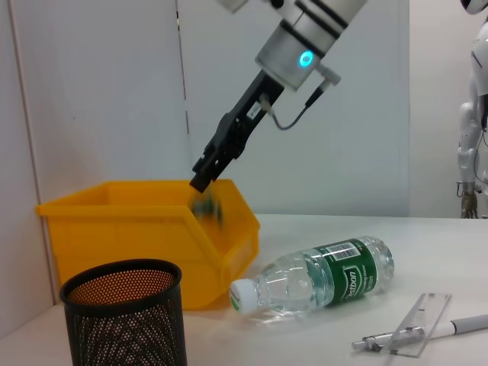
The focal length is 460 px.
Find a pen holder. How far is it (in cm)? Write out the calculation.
Position in the image: (121, 320)
Edges: (65, 318), (181, 311)
Apparent size = √((181 − 65)² + (318 − 311)²) = 116 px
Actual size ≈ 7.6 cm
Depth = focal length × actual size / apparent size = 460 × 7.6 / 116 = 30.1 cm
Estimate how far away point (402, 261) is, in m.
0.599
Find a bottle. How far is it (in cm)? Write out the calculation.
Position in the image: (321, 274)
Edges: (231, 301), (392, 257)
Apparent size = √((392 − 231)² + (301 − 257)²) = 167 px
Actual size ≈ 17.9 cm
Depth = focal length × actual size / apparent size = 460 × 17.9 / 167 = 49.3 cm
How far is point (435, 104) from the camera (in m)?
2.237
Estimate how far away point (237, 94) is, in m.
0.847
